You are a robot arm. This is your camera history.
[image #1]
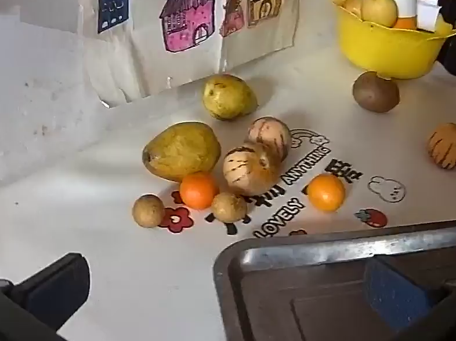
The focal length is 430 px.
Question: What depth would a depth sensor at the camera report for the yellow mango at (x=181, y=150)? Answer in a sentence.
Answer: The picture puts the yellow mango at (x=181, y=150) at a depth of 36.8 cm.

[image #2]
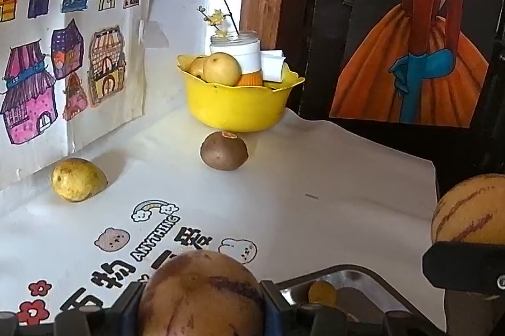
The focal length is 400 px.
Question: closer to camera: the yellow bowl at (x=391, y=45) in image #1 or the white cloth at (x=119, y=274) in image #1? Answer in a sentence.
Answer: Between the yellow bowl at (x=391, y=45) in image #1 and the white cloth at (x=119, y=274) in image #1, the one more in the foreground is the white cloth.

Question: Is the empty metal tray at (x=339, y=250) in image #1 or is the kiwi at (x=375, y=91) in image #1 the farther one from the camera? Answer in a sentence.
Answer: When the empty metal tray at (x=339, y=250) in image #1 and the kiwi at (x=375, y=91) in image #1 are compared by camera distance, the farther is the kiwi.

